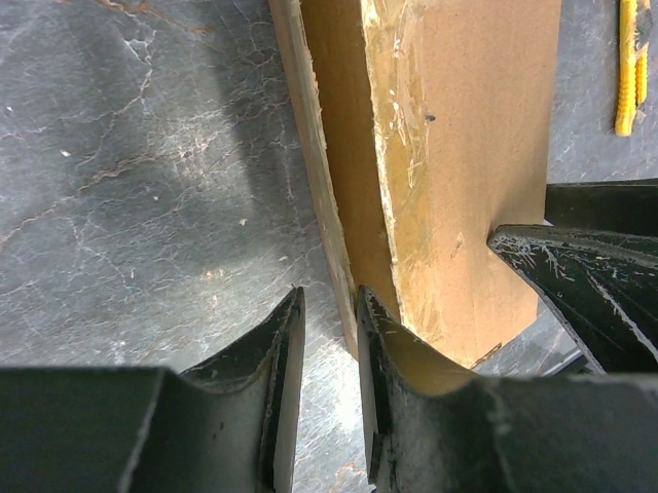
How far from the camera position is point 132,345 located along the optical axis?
15.2 centimetres

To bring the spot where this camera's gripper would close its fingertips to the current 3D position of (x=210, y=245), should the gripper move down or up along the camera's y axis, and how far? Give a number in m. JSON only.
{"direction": "up", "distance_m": 0.020}

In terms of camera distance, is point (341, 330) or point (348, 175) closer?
point (348, 175)

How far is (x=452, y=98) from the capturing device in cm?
13.3

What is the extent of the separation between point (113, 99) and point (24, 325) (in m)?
0.079

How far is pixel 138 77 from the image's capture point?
0.125 meters

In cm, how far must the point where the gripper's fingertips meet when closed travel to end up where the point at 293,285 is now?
4.0

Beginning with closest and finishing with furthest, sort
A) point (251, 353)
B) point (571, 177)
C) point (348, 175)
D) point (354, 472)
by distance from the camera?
1. point (251, 353)
2. point (348, 175)
3. point (354, 472)
4. point (571, 177)

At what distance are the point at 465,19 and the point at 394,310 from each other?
103mm

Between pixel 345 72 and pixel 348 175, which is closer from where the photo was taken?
pixel 345 72

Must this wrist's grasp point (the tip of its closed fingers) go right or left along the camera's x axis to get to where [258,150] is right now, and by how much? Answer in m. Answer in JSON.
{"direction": "left", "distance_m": 0.027}

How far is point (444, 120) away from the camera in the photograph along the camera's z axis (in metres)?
0.135

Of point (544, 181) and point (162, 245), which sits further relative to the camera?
point (544, 181)

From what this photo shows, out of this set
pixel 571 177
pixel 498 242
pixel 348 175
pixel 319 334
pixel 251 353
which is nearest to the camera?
pixel 251 353

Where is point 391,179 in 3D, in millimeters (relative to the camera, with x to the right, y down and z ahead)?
(18, -22, 130)

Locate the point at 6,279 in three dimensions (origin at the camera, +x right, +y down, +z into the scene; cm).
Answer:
(-10.2, 1.0, 12.3)

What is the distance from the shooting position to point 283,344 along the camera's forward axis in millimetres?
93

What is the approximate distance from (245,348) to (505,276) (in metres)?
0.141

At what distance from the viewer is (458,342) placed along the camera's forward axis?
0.597 feet

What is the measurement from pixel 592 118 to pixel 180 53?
0.282m

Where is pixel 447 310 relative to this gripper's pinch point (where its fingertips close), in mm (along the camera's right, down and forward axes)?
(50, 7, 22)

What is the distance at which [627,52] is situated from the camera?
0.268 meters

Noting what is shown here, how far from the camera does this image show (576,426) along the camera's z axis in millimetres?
31

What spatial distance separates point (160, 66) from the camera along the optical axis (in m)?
0.128

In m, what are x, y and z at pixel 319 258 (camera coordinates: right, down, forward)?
(-0.008, 0.005, 0.188)

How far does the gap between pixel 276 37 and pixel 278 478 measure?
13.8 centimetres

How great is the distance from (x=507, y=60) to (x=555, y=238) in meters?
0.068
